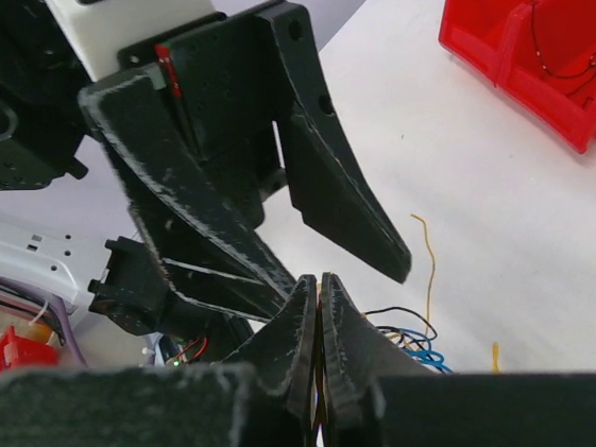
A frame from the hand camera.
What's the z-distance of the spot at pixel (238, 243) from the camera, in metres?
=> 0.169 metres.
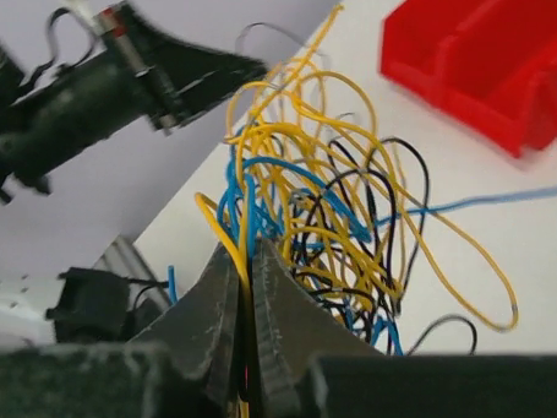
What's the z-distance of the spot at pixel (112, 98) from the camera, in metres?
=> 0.370 metres.
